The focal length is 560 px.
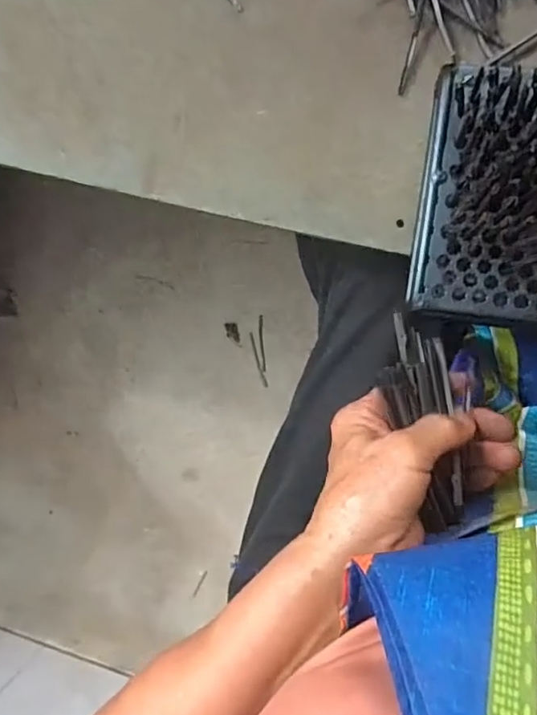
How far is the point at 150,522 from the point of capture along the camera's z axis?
1.097 m

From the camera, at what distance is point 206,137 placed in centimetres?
43.6

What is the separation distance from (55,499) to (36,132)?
861mm

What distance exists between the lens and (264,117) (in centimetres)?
42.7

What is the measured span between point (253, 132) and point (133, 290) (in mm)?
637

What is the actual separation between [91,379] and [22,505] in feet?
1.054

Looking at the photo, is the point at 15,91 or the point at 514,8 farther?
the point at 15,91

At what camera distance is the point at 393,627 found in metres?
0.208

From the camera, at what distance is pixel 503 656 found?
7.64 inches

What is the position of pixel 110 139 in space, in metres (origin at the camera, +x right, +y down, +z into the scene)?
(-0.124, -0.171, 0.442)

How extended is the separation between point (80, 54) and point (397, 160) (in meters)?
0.260

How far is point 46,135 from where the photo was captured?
1.462 ft

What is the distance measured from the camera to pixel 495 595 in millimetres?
212

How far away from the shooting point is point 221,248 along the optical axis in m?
0.970

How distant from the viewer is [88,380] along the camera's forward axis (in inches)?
41.90

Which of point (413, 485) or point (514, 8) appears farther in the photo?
point (514, 8)

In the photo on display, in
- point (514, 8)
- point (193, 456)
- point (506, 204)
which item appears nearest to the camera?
point (506, 204)

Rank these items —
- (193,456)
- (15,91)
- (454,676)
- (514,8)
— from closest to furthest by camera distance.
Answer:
(454,676) → (514,8) → (15,91) → (193,456)

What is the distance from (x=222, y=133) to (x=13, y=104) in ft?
0.563

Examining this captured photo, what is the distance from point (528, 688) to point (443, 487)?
0.141 m

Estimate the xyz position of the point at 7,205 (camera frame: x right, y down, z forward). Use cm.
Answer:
(-46.5, -27.1, 99.8)

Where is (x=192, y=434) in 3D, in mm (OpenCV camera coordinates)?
(-144, 146, 1046)

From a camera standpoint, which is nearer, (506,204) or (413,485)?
(413,485)
